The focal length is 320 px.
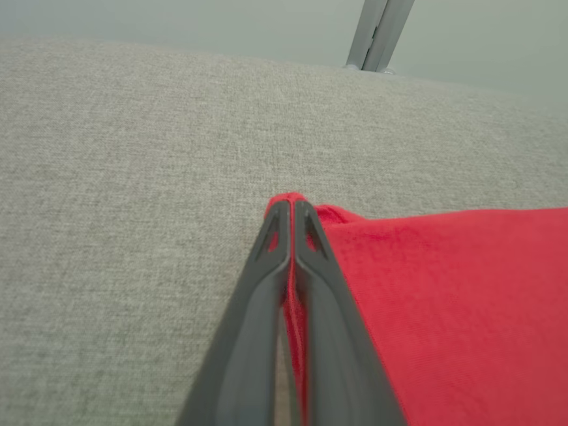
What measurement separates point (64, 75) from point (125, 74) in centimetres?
3.4

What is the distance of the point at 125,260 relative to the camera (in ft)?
0.361

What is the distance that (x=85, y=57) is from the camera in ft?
0.636

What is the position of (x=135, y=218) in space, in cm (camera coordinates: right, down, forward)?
(-5.7, 0.2, 12.0)

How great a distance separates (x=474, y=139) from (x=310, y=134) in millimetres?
106

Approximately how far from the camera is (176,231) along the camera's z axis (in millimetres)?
120

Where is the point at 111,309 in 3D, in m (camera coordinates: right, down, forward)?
(-0.054, 0.030, 0.100)

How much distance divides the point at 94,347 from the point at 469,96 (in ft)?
0.915

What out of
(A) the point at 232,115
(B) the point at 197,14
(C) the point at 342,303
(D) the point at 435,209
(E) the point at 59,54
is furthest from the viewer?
(B) the point at 197,14

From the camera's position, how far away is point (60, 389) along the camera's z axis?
3.37 inches

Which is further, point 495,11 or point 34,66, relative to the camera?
point 495,11

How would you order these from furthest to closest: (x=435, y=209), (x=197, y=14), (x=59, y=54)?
(x=197, y=14) → (x=59, y=54) → (x=435, y=209)

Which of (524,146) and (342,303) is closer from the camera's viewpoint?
(342,303)

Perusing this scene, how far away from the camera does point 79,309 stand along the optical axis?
0.098 m

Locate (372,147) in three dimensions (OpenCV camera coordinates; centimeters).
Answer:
(4.8, -3.5, 17.0)

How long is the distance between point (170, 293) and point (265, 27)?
0.472m

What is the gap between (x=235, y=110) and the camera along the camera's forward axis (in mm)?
174

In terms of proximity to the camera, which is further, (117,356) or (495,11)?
(495,11)

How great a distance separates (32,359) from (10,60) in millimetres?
191

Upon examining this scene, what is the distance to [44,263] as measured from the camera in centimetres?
10.5

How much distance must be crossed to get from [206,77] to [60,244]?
132 mm

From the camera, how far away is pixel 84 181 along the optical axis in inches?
5.05

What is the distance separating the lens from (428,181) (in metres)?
0.159
